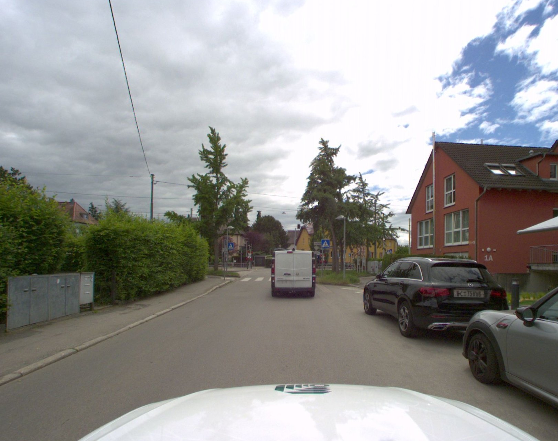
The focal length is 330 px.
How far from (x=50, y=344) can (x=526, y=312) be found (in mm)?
7475

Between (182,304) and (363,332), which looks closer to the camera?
(363,332)

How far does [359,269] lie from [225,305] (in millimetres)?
23014

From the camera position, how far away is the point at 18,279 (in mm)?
7190

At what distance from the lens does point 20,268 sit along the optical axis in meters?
7.85

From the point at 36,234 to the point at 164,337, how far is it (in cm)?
426

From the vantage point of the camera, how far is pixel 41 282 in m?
7.88

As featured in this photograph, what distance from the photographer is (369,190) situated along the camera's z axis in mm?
41248

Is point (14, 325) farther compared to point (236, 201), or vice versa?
point (236, 201)

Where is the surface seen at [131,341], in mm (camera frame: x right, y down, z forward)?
(-2917, 2373, 6557)

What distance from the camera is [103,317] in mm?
8919

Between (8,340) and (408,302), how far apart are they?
7695 mm

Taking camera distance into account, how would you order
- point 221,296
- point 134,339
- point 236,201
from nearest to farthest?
1. point 134,339
2. point 221,296
3. point 236,201

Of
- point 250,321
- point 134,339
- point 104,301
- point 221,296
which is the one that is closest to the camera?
point 134,339

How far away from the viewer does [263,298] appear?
12.8 meters

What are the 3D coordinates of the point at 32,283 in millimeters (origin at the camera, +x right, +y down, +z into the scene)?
(-5434, 1413, 7586)

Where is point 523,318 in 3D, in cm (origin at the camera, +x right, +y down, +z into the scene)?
(253, 99, 321)

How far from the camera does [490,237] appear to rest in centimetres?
1895

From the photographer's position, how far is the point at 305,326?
7.44 m

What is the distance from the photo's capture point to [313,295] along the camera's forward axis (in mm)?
13597

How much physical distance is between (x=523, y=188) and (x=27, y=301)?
2322 cm

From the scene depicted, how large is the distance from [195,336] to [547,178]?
22754 mm

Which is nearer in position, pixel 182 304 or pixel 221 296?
pixel 182 304
